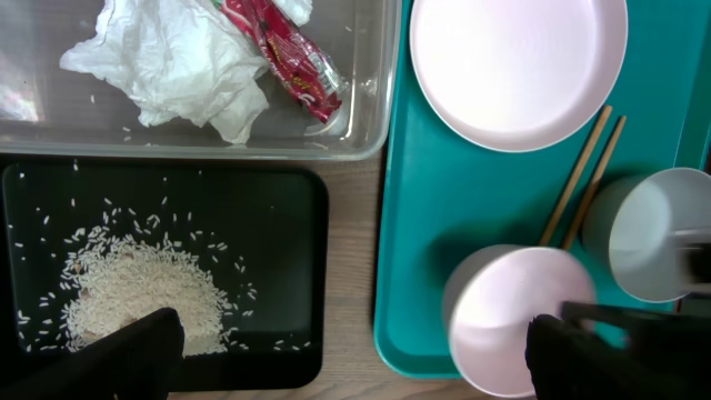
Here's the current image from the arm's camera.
lateral correction for the cup near (x=651, y=232): right
the chopsticks near (x=576, y=177) ahead of fingertips along the approach axis: 24.2 cm
remaining stroke from the gripper tips to the cup near (x=651, y=232): 23.3 cm
lateral correction for the chopsticks near (x=576, y=177): right
